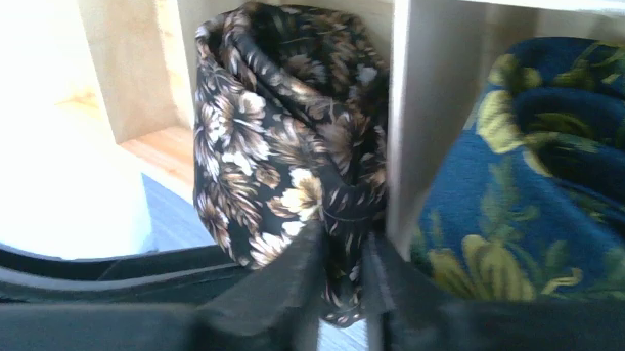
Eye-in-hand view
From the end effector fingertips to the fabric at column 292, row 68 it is 0.06 meters.
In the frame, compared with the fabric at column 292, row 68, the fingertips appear lower.
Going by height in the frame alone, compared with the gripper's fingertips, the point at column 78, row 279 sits lower.
